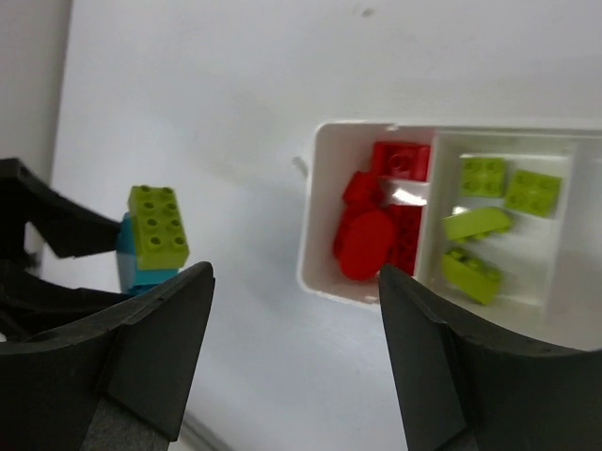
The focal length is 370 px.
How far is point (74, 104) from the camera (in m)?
0.65
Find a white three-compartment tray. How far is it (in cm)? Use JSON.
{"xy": [548, 300], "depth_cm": 29.5}
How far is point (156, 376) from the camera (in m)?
0.10
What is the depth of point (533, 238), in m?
0.30
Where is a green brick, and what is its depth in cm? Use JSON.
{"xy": [160, 237], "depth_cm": 26.2}
